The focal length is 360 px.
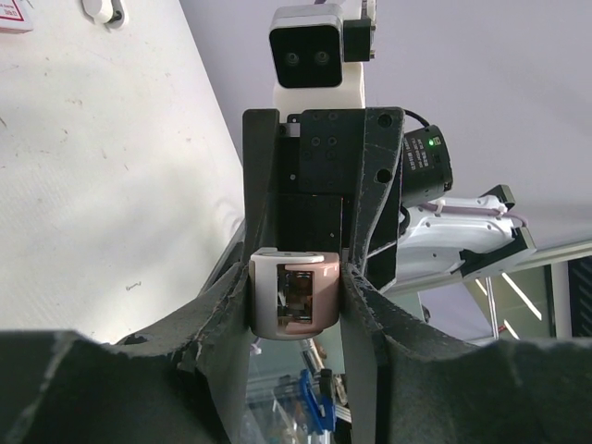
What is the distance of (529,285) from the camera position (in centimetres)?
387.5

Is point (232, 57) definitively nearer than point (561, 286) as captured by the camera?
Yes

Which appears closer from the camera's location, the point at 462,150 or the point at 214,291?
the point at 214,291

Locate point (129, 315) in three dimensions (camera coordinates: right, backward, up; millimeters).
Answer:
(-146, -314, -79)

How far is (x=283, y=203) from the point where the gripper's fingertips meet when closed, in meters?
0.077

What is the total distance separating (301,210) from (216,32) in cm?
59.7

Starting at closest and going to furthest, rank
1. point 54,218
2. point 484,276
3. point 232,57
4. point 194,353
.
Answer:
point 194,353 < point 54,218 < point 484,276 < point 232,57

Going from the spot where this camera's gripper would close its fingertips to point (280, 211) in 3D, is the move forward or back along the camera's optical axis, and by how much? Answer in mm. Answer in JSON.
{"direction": "forward", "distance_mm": 70}

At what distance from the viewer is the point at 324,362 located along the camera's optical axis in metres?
1.019

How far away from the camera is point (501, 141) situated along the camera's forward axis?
0.697 meters

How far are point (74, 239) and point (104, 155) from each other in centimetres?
9.6

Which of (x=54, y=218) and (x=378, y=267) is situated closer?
(x=378, y=267)

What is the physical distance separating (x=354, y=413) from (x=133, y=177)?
0.347m

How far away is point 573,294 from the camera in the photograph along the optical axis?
3.791 m

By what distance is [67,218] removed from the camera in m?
0.277

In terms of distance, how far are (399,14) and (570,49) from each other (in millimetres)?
301

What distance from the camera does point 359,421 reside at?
0.089 m

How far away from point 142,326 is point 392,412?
1.033ft

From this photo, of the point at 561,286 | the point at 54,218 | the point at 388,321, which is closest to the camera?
the point at 388,321

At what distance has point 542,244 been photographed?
77.9 cm

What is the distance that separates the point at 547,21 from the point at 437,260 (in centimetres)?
46.8

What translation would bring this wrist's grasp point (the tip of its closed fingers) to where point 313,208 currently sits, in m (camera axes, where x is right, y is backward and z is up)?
(0.010, -0.068, 0.028)

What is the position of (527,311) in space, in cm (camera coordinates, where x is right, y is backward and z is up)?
(254.4, -394.8, -94.2)

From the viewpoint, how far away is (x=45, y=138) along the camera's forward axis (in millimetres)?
275

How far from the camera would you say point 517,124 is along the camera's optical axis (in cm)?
68.0

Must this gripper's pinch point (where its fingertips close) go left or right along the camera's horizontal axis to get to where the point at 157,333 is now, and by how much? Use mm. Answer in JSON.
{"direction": "left", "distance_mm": 29}

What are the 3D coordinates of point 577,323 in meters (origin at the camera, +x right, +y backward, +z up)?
(3.039, -3.874, -1.055)
